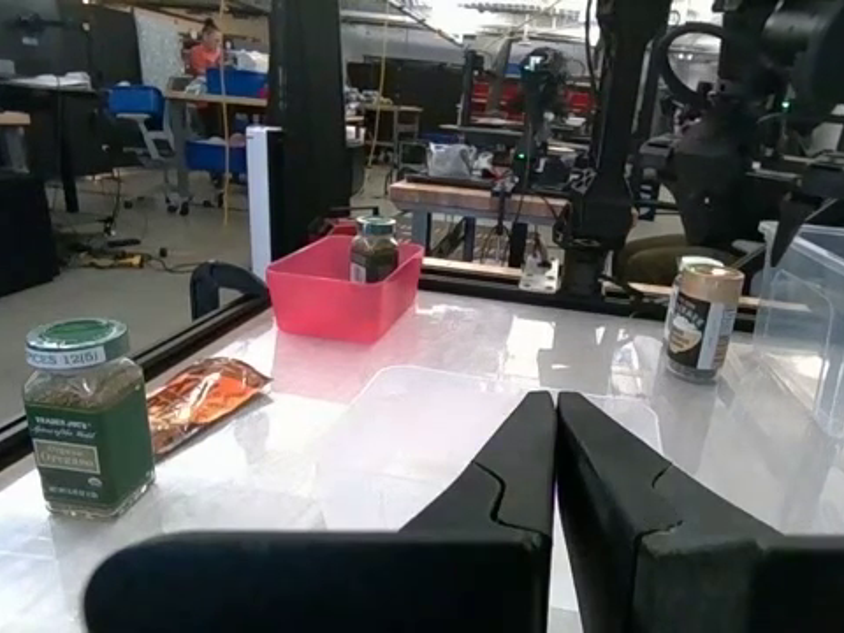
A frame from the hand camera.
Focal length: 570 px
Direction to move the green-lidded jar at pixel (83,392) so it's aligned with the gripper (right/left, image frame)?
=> right
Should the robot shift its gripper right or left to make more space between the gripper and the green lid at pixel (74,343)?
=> right
